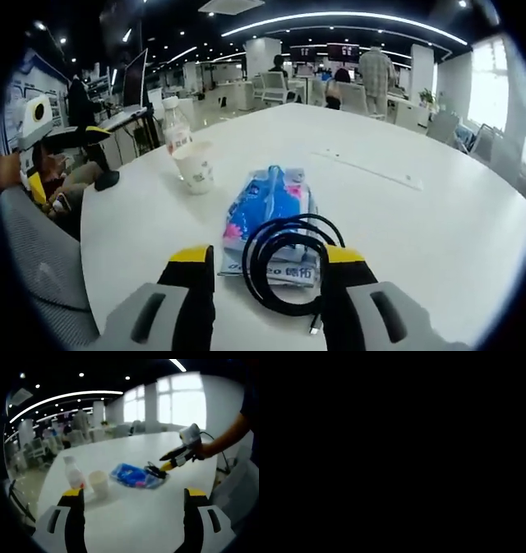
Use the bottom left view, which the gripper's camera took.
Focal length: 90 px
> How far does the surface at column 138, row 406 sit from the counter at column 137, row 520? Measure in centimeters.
413.0 cm.
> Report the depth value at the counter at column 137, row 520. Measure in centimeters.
18.7 cm.
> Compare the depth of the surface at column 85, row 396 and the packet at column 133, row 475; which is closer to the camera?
The packet at column 133, row 475.
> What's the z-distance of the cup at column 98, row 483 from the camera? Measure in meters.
0.230 m.
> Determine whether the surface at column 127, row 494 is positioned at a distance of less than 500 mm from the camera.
Yes.
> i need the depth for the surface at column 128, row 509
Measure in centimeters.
22.9 cm.
